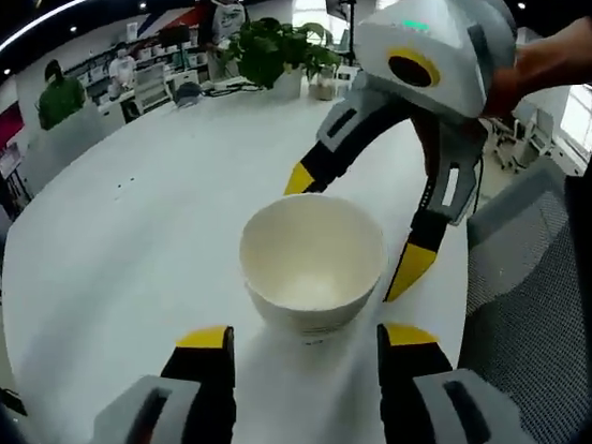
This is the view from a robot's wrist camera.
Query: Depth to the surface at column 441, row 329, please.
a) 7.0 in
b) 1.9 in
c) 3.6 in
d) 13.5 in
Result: a
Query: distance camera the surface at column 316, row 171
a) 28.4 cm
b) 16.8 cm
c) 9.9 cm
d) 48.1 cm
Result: b
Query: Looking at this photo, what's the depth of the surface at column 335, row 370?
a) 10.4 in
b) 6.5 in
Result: b
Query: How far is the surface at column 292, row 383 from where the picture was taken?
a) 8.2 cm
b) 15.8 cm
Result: b
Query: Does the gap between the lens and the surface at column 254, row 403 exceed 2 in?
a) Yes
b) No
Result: a
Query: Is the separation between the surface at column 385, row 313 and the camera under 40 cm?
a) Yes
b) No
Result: a
